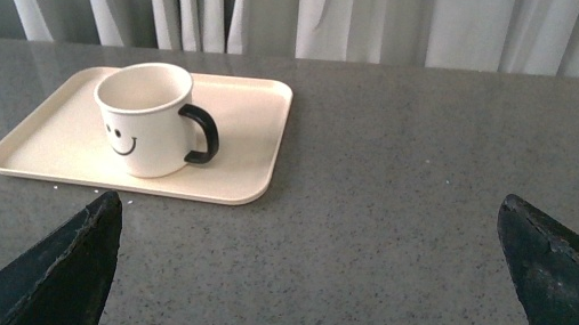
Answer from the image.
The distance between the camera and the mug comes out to 41.9 centimetres.
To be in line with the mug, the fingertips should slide 12.2 centimetres left.
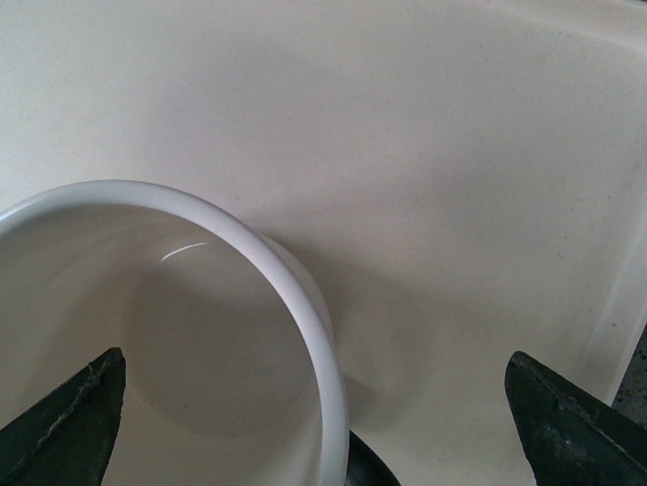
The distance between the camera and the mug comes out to 17.0 centimetres.
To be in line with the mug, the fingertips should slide 2.4 centimetres left.
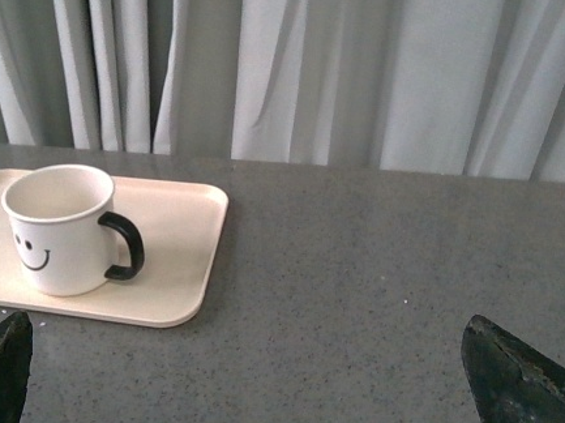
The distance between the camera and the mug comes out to 50.1 centimetres.
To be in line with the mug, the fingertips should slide 15.1 centimetres left.
